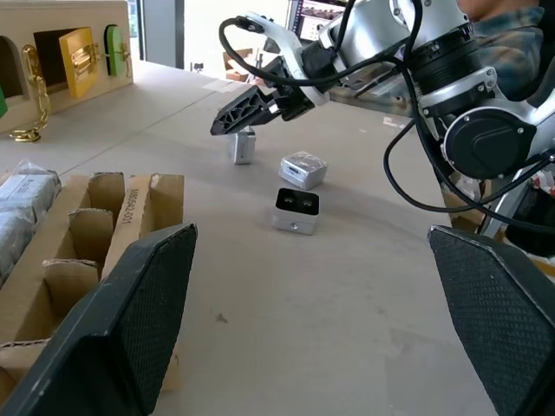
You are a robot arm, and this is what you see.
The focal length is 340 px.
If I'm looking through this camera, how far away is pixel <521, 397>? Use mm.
63 mm
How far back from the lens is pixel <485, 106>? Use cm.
27.6 cm
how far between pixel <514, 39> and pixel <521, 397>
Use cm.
100.9 cm
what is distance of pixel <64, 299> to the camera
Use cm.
17.7 cm
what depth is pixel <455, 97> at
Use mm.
287 mm
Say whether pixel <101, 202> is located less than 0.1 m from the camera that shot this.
no
